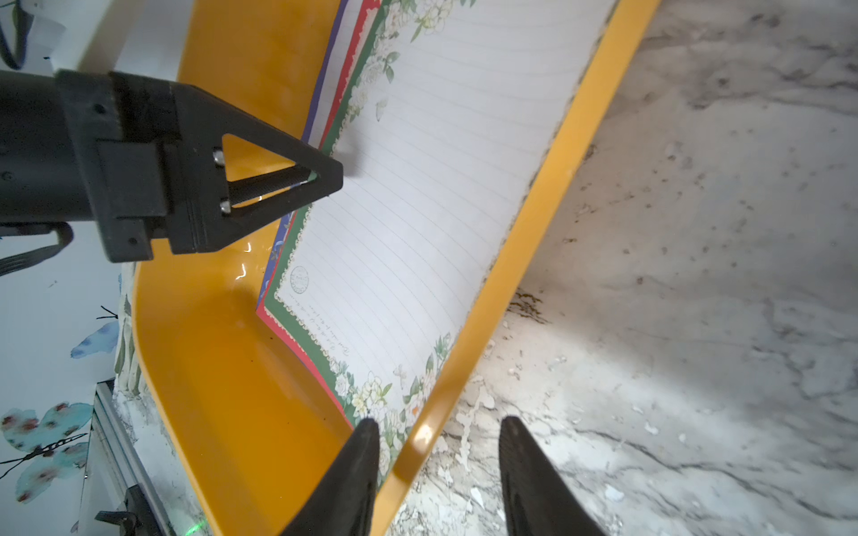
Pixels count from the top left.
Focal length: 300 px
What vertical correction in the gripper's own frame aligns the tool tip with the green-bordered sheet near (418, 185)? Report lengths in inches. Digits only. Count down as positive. -2.0
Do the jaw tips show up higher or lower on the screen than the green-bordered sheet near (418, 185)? lower
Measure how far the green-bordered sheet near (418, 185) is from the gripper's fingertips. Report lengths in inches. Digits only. 4.5
